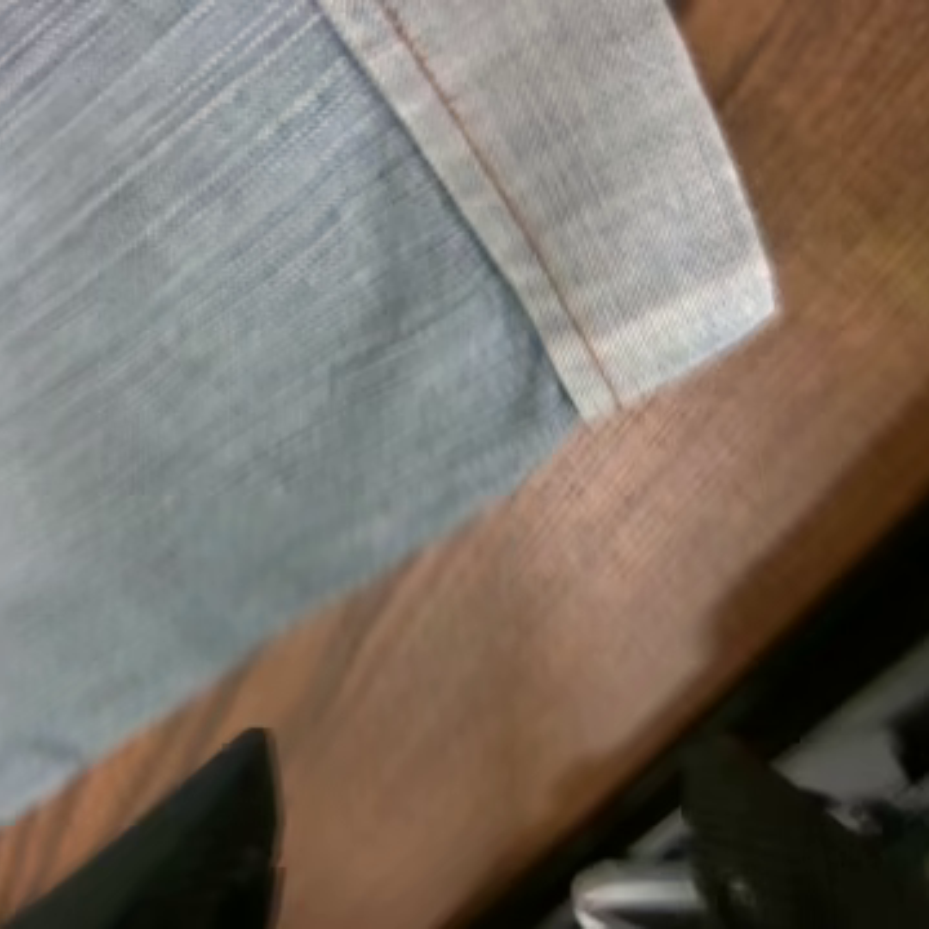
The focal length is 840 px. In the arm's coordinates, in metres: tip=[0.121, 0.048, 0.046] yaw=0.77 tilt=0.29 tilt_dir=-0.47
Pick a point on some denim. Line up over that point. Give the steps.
Denim: at (130, 349)
Going straight down, the gripper lands at: (470, 443)
Offset right in the image ≈ -0.049 m
Offset up in the image ≈ 0.021 m
Image right, in the arm's axes = (cos(yaw), sin(yaw)) = (cos(0.77), sin(0.77)) = (0.718, 0.696)
Image up, in the arm's axes = (-sin(yaw), cos(yaw)) = (-0.696, 0.718)
Move = offset right × image right + offset up × image up = -0.049 × (0.718, 0.696) + 0.021 × (-0.696, 0.718) = (-0.050, -0.019) m
New position = tip + move = (0.121, 0.048) + (-0.050, -0.019) = (0.071, 0.029) m
Length of the move = √((-0.050)² + (-0.019)²) = 0.053 m
Lined up to begin with (within 0.02 m)? 0.053 ≥ 0.02, so no
